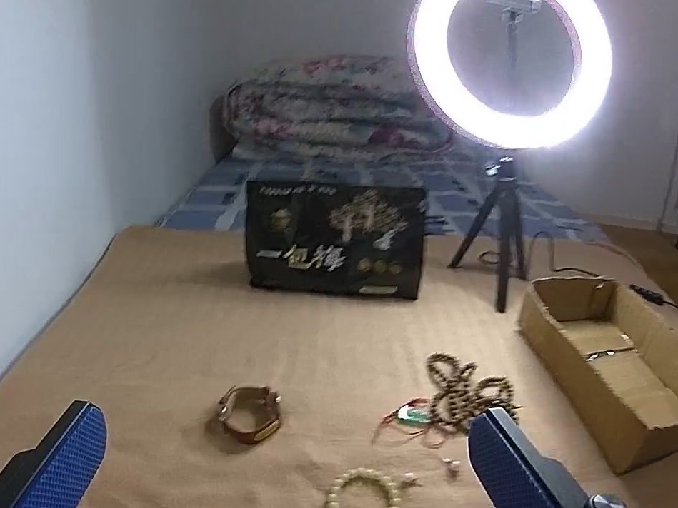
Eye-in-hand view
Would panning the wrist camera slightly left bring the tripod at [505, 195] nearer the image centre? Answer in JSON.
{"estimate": "no"}
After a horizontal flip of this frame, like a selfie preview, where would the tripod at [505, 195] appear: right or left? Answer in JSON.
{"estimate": "left"}
